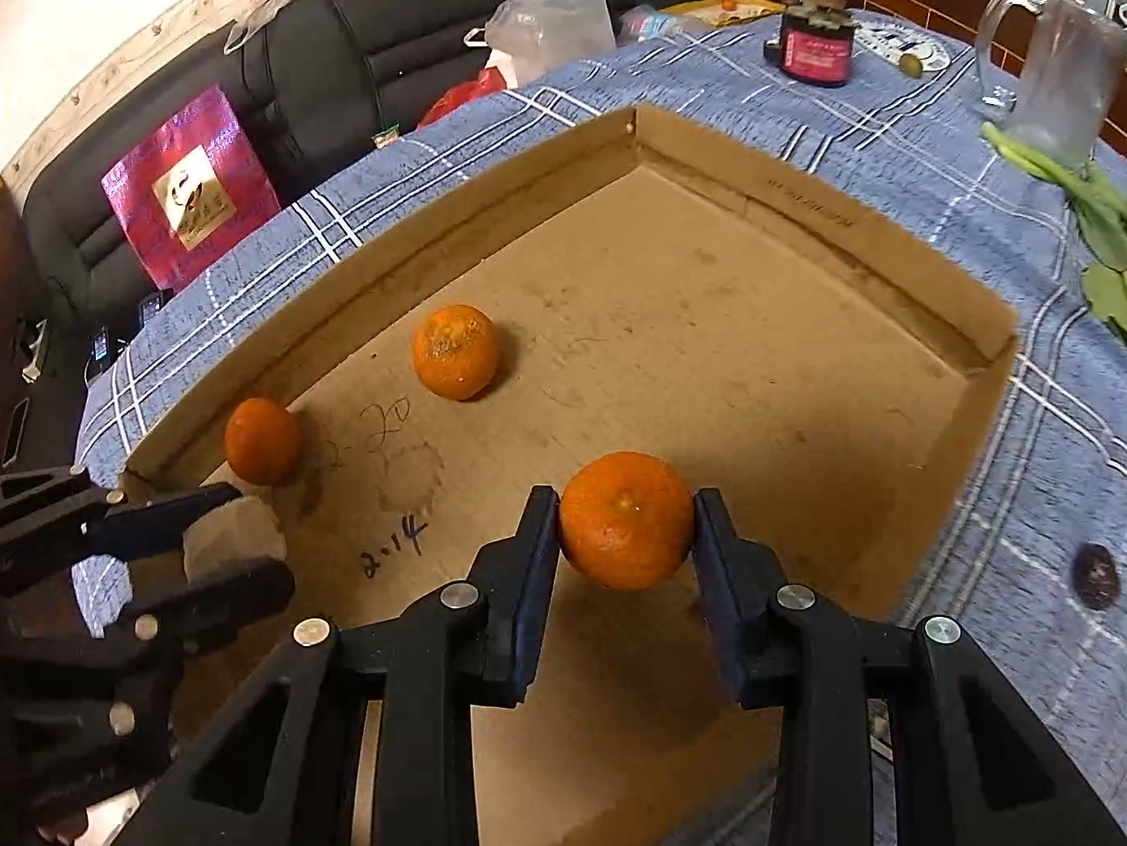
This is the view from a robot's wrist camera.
Q1. Does the small orange fruit at column 625, row 508 measure less than 6 cm in width? Write 1 for yes and 0 for no.
A1. 1

Q2. So to get the shallow cardboard tray at column 693, row 303 to the small orange fruit at column 625, row 508, are we moving it closer to the camera or farther from the camera?
A2. closer

Q3. To reach the small orange fruit at column 625, row 508 in this image, which way should the shallow cardboard tray at column 693, row 303 go vertically?
A3. down

